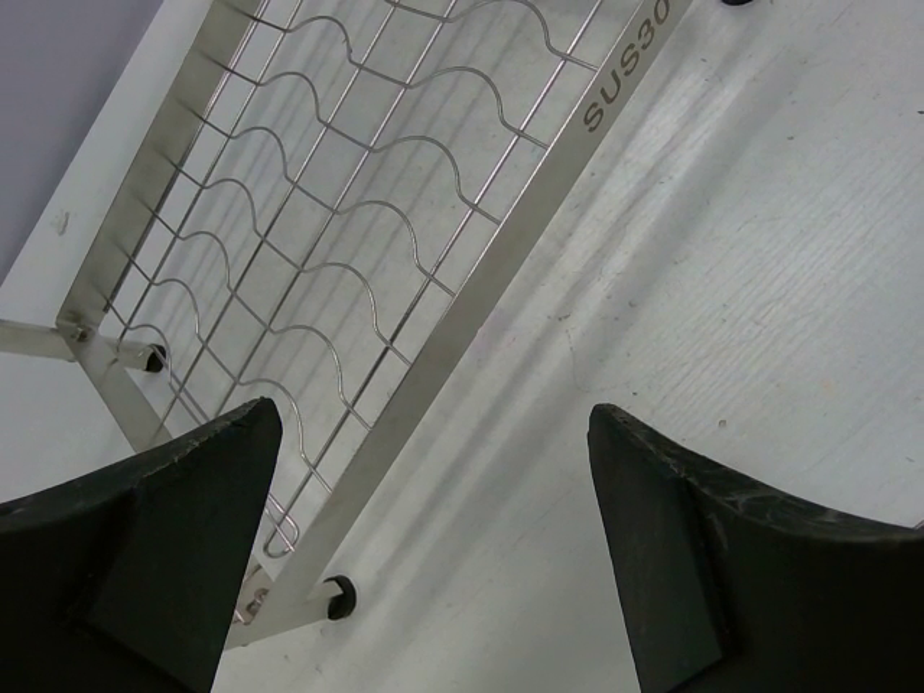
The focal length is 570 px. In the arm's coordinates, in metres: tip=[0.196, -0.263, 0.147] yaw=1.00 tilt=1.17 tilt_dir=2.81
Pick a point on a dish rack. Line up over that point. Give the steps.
Dish rack: at (351, 172)
Going straight down, the gripper lands at: (584, 444)
Error right in the picture ≈ -0.147 m
Error up in the picture ≈ 0.183 m
Picture right, in the arm's axes = (cos(yaw), sin(yaw)) = (cos(1.00), sin(1.00)) = (0.540, 0.841)
Picture up, in the arm's axes = (-sin(yaw), cos(yaw)) = (-0.841, 0.540)
Move = error right × picture right + error up × picture up = -0.147 × (0.540, 0.841) + 0.183 × (-0.841, 0.540) = (-0.233, -0.025) m
New position = tip + move = (0.196, -0.263) + (-0.233, -0.025) = (-0.037, -0.288) m
Length of the move = √((-0.233)² + (-0.025)²) = 0.234 m
Lined up already (within 0.02 m)? 0.234 ≥ 0.02, so no
